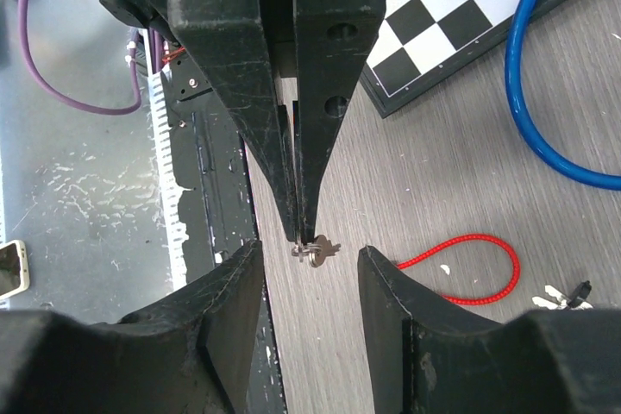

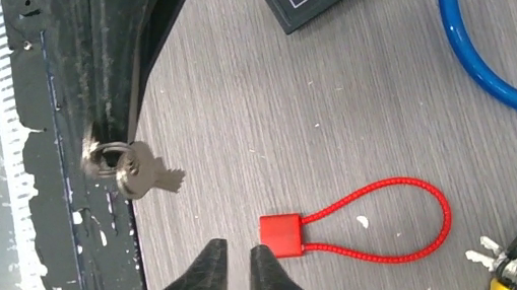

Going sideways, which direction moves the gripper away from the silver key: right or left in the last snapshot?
right

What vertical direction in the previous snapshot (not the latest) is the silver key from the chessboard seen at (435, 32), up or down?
down

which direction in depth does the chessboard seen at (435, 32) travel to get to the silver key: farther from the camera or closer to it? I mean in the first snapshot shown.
closer

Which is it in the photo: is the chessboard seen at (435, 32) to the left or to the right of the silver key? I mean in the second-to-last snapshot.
right

